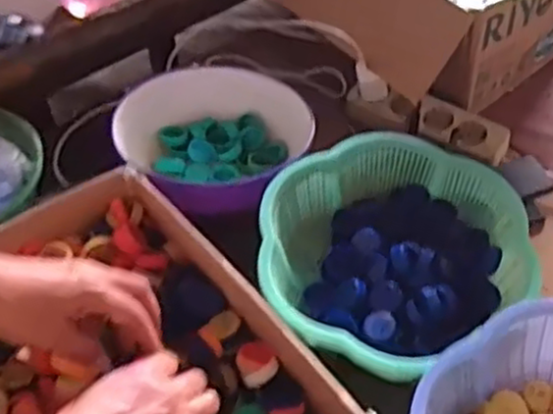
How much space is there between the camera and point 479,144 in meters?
0.832

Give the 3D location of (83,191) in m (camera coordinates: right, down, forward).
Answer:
(-0.168, -0.015, 0.697)

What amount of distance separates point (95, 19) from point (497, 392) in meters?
0.630

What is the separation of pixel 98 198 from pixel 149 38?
34.9 cm

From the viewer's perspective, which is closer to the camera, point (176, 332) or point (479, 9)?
point (176, 332)

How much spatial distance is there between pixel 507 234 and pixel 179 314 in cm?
32.3

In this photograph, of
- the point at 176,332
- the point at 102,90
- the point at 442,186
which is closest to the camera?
the point at 176,332

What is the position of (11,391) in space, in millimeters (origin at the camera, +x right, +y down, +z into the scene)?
(-196, 139, 607)

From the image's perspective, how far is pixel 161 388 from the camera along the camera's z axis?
540mm

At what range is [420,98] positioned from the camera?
84.1 cm

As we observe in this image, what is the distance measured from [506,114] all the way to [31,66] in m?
0.576

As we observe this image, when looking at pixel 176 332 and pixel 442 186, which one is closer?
pixel 176 332

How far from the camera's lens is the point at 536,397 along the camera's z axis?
2.104 feet

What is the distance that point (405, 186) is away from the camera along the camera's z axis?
76.6 centimetres

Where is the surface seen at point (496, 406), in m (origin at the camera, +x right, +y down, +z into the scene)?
(0.191, 0.173, 0.622)

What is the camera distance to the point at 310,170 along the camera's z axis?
29.48 inches

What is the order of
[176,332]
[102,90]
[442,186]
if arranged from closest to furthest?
[176,332]
[442,186]
[102,90]

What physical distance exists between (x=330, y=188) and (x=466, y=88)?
231mm

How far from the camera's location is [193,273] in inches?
26.25

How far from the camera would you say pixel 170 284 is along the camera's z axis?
0.666 meters

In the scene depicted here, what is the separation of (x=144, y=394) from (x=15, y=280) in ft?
0.383

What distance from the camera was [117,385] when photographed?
531 mm
